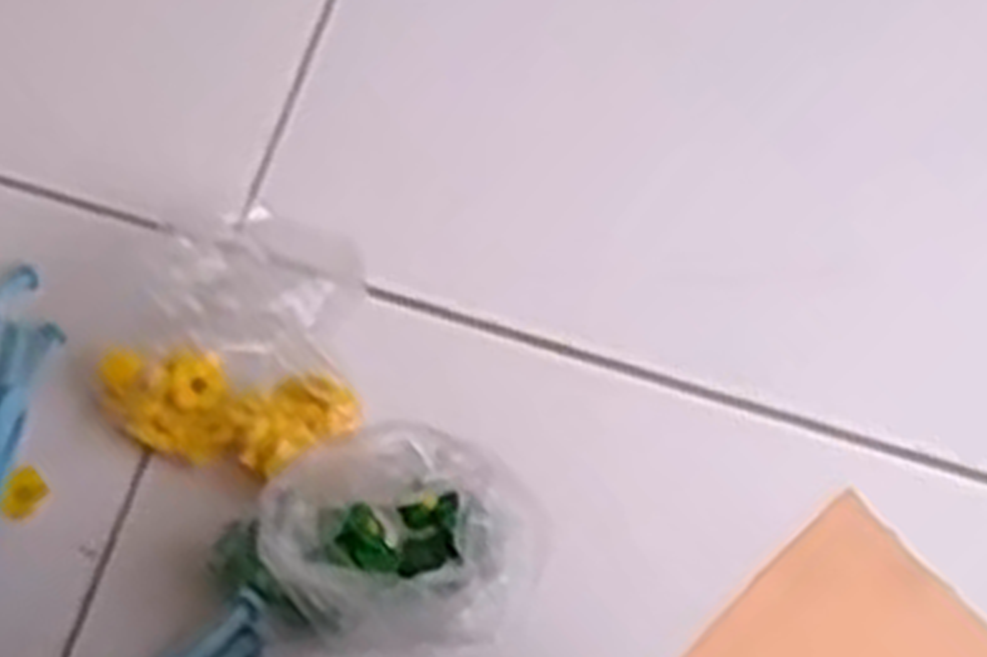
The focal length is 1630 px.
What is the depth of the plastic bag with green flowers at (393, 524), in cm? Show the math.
Opposite edges: (221, 540), (532, 540)
Real size ≈ 12.4 cm
Size in the image = 532 - 221 = 311 px
Distance from the camera = focal length * real size / size in the image = 1630 * 12.4 / 311 = 65.0 cm
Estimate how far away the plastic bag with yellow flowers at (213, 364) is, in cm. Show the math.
Opposite edges: (97, 397), (357, 397)
Real size ≈ 11.4 cm
Size in the image = 357 - 97 = 260 px
Distance from the camera = focal length * real size / size in the image = 1630 * 11.4 / 260 = 71.5 cm
